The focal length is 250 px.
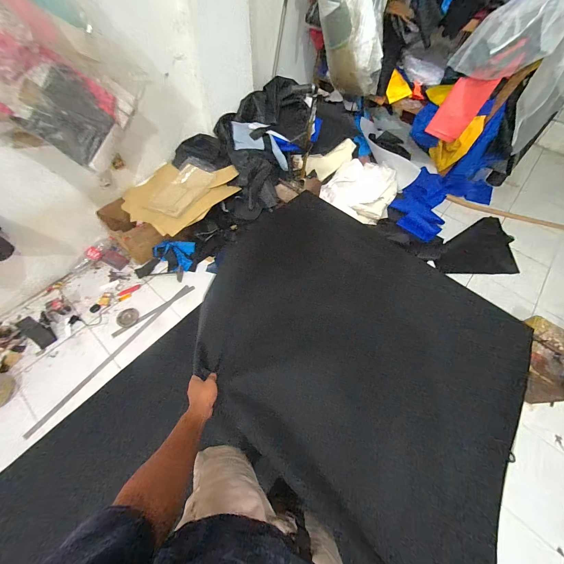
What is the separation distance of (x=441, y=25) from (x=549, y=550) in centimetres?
257.1

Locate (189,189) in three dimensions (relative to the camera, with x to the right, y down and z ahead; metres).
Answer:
(-0.592, -0.592, 1.613)

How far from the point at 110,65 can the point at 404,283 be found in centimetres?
180.9

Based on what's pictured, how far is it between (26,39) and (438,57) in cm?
229.1

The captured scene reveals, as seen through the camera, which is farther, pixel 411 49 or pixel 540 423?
pixel 411 49

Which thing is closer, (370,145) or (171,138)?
(171,138)

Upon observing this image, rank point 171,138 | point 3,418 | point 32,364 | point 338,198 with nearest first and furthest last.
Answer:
point 3,418 → point 32,364 → point 171,138 → point 338,198

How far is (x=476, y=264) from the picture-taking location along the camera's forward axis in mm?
1759

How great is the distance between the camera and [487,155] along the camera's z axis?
177.8cm

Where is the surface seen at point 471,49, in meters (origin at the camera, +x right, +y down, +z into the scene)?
(1.050, -1.283, 1.384)

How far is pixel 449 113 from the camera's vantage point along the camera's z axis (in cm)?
163.6

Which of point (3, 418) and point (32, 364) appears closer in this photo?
point (3, 418)

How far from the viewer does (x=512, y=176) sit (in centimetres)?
204.7

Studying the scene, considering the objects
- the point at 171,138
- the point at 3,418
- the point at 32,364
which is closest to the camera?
the point at 3,418

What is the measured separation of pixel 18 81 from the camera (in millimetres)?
868

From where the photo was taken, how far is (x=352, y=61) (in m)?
1.666

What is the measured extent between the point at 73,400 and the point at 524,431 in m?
2.250

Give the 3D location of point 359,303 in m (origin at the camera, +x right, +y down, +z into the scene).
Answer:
(0.511, 0.143, 1.641)

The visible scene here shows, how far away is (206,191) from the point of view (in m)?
1.648

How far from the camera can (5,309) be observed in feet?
4.634

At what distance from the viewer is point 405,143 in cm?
210.4

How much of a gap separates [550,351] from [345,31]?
210.2 centimetres

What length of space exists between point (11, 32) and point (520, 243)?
112.63 inches
